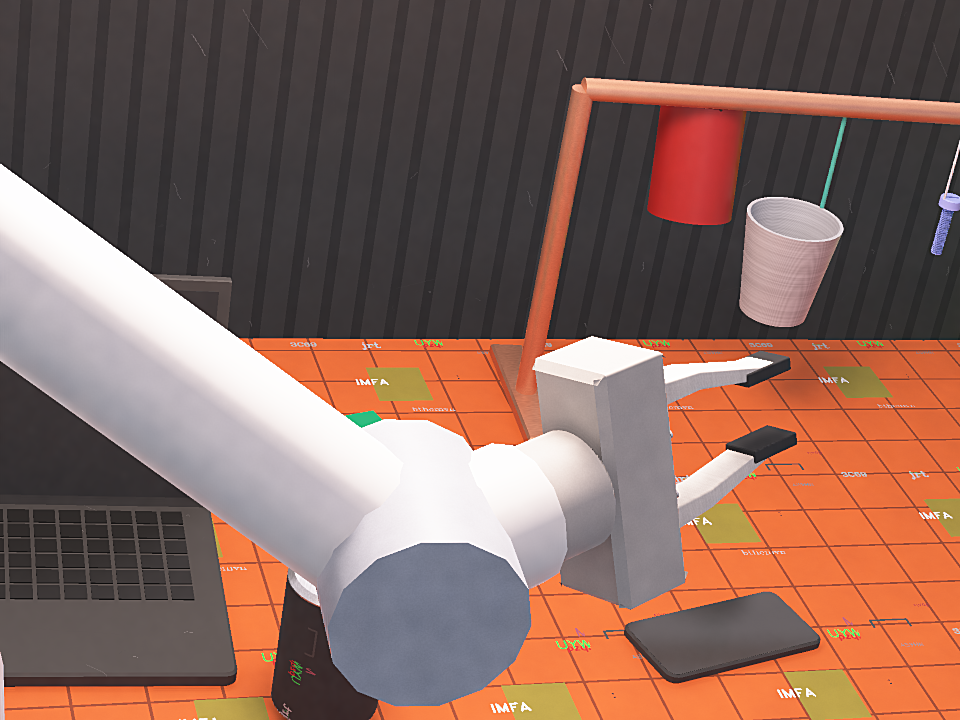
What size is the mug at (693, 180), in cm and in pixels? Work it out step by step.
Real size ~ 9.7 cm
Edges: (688, 223), (703, 108)
Apparent size = sqrt((703 - 688)**2 + (223 - 108)**2) = 116 px
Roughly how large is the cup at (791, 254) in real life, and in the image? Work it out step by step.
Real size ~ 11.1 cm
Edges: (785, 326), (796, 199)
Apparent size = sqrt((796 - 785)**2 + (326 - 199)**2) = 127 px
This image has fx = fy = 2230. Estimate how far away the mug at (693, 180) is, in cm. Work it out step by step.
Depth = focal length * real size / apparent size = 2230 * 9.7 / 116 = 186.5 cm
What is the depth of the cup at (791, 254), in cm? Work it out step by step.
Depth = focal length * real size / apparent size = 2230 * 11.1 / 127 = 194.9 cm
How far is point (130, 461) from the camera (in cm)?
167.5
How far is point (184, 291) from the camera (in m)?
1.63
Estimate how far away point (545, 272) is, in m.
1.87
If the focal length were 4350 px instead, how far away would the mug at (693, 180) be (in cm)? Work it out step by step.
Depth = focal length * real size / apparent size = 4350 * 9.7 / 116 = 363.8 cm
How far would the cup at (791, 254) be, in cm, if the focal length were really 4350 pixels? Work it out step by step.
Depth = focal length * real size / apparent size = 4350 * 11.1 / 127 = 380.2 cm
